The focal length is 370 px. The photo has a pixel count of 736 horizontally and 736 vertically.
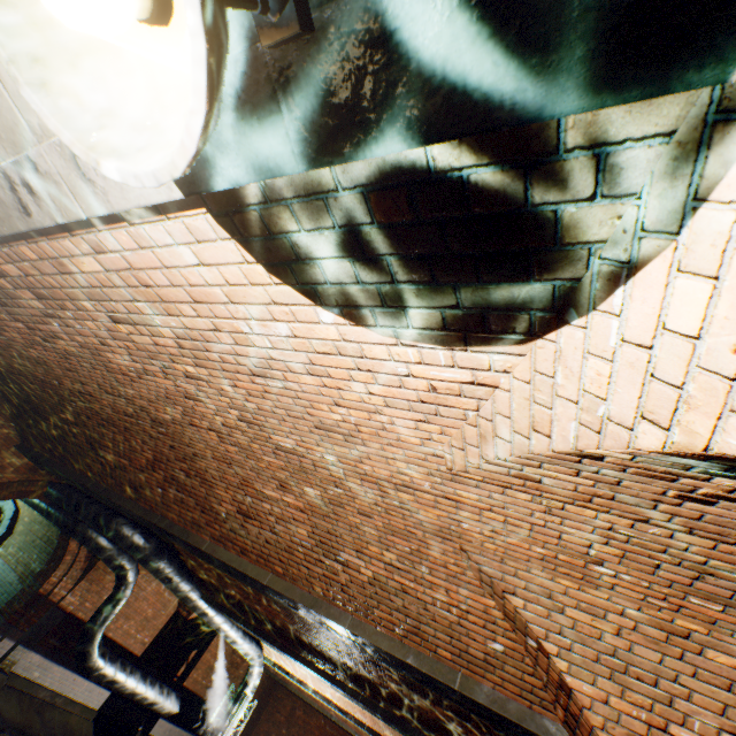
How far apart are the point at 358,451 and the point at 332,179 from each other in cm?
192

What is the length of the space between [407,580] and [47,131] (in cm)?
383

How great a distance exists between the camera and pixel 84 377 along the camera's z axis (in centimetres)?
462

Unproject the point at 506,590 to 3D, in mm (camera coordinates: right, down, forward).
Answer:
(1012, 1625, 2688)

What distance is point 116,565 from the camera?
10008 mm

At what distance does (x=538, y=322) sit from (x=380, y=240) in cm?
61

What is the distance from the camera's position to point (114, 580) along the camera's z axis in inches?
472

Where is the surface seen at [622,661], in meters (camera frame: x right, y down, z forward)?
(1.65, 1.90, 2.38)

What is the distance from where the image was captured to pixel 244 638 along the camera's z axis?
11680mm

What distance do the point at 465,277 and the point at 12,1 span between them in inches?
44.8

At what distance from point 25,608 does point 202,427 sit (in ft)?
39.9

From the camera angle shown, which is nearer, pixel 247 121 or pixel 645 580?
pixel 247 121

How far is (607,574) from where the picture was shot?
2.19 metres

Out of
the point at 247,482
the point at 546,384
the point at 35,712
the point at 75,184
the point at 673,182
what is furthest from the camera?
the point at 35,712

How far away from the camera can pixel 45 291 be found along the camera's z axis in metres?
3.01

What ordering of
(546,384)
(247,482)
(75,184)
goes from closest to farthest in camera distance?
1. (546,384)
2. (75,184)
3. (247,482)

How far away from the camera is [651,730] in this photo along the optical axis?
2.35m

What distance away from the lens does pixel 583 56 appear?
0.64 m

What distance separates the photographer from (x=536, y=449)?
5.32 feet

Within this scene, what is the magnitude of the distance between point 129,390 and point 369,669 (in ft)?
22.1

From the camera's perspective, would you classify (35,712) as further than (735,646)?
Yes

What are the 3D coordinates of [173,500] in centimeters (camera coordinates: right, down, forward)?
(-295, 201, 556)

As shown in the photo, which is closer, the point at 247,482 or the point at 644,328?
the point at 644,328
